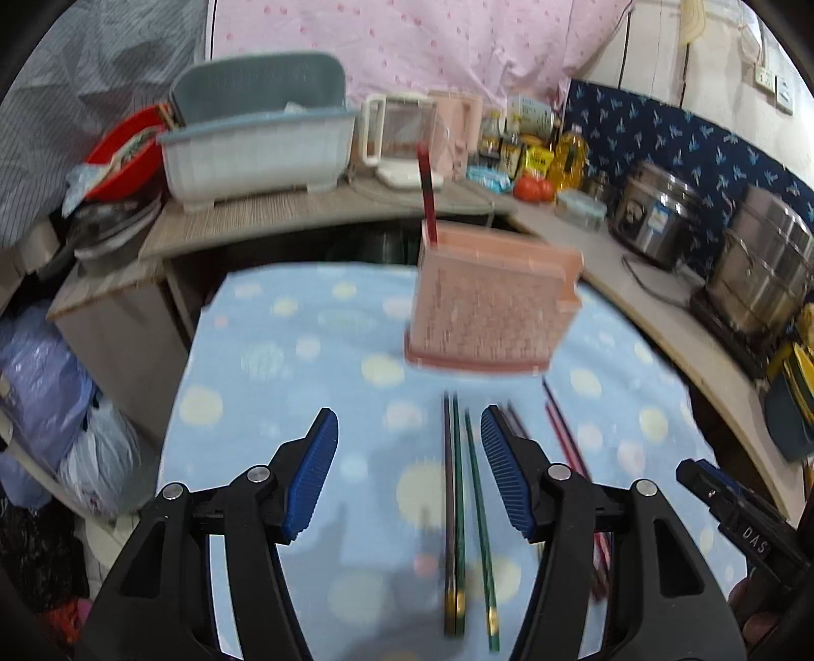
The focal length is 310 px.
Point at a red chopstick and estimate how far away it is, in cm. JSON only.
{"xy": [433, 239], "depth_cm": 26.2}
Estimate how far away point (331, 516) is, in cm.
21.5
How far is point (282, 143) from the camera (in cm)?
46.5
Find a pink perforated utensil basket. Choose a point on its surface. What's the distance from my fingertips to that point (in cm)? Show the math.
Where the fingertips would meet: at (407, 411), depth ≈ 13.1 cm
Pink perforated utensil basket: at (496, 304), depth ≈ 29.5 cm
Forward = object depth - fingertip depth = 29.5 - 13.1 = 16.4 cm
Right of the fingertips ≈ 8.6 cm
Down from the fingertips ≈ -6.0 cm
Straight-line distance = √(forward² + right² + down²) = √(16.4² + 8.6² + (-6.0)²) = 19.5 cm
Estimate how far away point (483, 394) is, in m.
0.333
